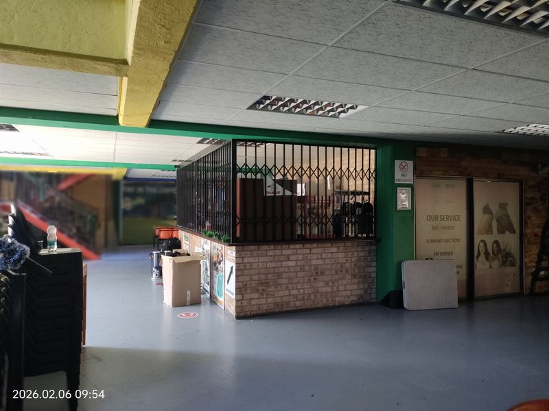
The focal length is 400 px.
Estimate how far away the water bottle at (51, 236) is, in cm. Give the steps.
Edges: (51, 225), (52, 251)
Real size ≈ 19.7 cm
Size in the image = √((52 - 51)² + (251 - 225)²) = 26 px
Distance from the camera = focal length · real size / size in the image = 400 · 19.7 / 26 = 303.1 cm
